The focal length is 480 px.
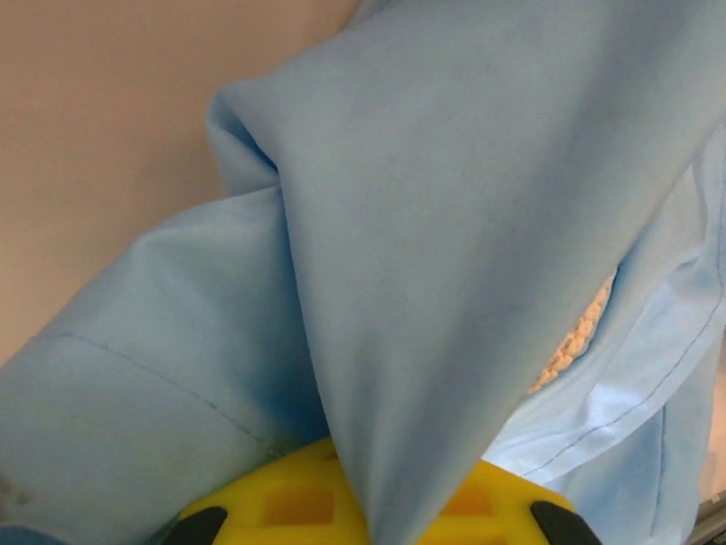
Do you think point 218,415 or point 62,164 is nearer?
point 218,415

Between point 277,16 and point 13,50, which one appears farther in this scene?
point 277,16

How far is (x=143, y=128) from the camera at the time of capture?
0.155m

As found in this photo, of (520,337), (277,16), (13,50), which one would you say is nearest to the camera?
(520,337)

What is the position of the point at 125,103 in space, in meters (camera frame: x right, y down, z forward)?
(-0.075, -0.054, 0.151)

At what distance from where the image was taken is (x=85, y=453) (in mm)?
67

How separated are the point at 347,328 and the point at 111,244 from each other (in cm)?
11.3

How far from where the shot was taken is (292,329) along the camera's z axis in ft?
0.264

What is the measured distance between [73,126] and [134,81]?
0.023 metres

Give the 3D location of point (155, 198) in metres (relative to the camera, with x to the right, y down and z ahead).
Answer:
(-0.069, -0.024, 0.158)

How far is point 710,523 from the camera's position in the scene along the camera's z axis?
43.1 cm

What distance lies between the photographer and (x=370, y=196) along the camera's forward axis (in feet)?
0.254

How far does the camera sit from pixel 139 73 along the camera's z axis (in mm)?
152

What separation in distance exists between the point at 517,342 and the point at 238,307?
0.044 meters

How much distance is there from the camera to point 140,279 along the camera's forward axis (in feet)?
0.243

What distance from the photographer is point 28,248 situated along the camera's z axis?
0.143 metres

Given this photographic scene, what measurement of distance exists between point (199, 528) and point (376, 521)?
0.023 m
